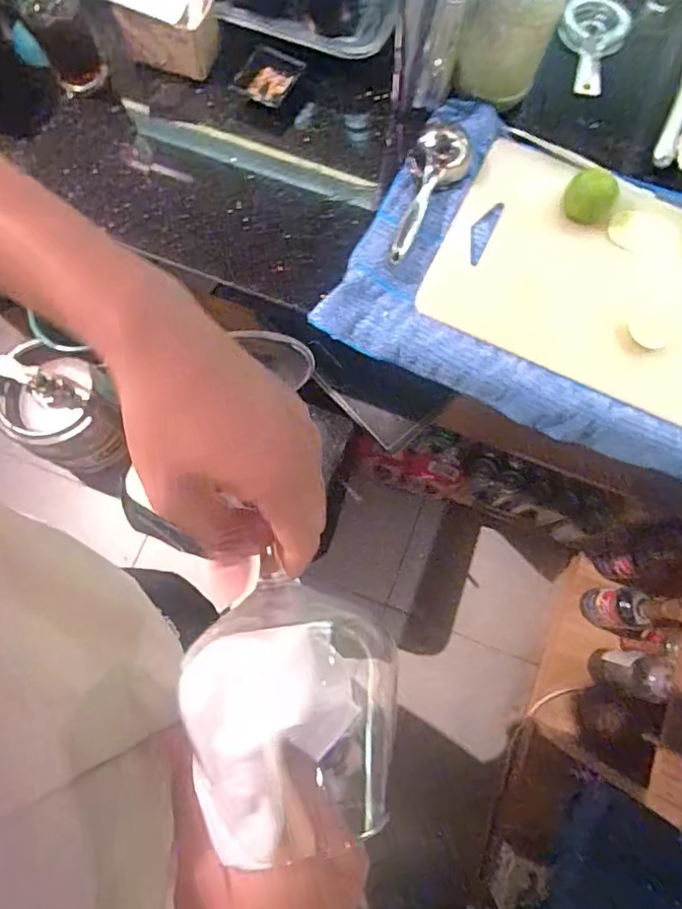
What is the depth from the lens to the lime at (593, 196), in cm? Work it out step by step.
Edges: (590, 167), (590, 226)
Physical size across the line of sight ≈ 6.4 cm
Size in the image = 226 - 167 = 59 px
Focal length ≈ 560 px
Distance = focal length * physical size / size in the image = 560 * 6.4 / 59 = 60.7 cm
